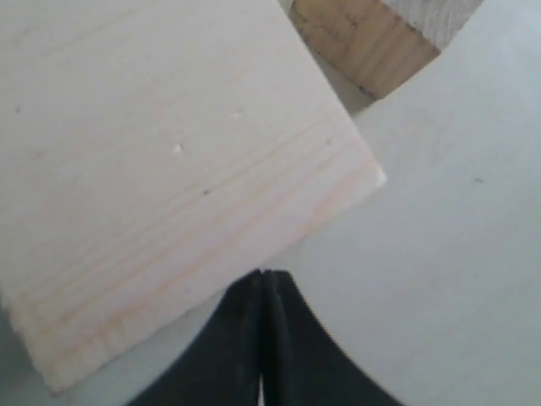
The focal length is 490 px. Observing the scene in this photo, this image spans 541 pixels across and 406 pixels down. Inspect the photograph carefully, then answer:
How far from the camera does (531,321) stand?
0.646 ft

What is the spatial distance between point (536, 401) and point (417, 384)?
0.159 ft

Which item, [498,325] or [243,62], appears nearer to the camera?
[243,62]

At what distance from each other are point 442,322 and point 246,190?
0.12 m

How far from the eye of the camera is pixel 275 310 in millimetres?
96

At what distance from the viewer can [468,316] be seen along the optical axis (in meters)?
0.19

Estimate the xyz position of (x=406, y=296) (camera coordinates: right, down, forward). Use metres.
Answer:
(0.051, 0.035, 0.189)

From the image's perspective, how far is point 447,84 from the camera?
201mm

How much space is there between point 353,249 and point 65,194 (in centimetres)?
11.8

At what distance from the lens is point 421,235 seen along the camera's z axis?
193 mm

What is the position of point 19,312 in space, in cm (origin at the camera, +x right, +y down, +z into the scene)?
(-4.6, 2.0, 9.2)

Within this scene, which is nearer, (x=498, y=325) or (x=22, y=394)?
(x=22, y=394)

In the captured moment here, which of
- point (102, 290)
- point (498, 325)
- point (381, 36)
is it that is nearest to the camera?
point (102, 290)

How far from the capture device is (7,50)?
0.10 m

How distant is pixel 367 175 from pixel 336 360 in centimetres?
4.2

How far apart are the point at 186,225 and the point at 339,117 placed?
41 mm

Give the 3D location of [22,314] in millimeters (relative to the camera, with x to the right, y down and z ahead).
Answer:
(-46, 21, 92)

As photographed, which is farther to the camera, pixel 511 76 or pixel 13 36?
pixel 511 76

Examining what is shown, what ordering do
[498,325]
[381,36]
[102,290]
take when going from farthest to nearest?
[498,325] → [381,36] → [102,290]

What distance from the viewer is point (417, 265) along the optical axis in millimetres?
191

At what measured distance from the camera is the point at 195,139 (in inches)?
3.97

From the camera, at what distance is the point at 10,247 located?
0.09 m

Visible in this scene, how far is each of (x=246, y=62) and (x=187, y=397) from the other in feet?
0.22
